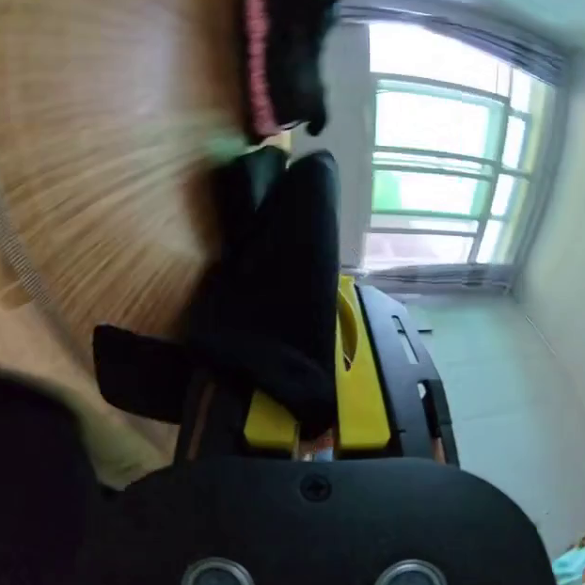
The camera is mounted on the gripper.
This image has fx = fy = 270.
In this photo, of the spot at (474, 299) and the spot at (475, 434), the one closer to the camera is the spot at (475, 434).
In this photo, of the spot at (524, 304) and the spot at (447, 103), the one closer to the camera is the spot at (447, 103).
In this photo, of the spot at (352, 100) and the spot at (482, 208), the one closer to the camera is the spot at (352, 100).
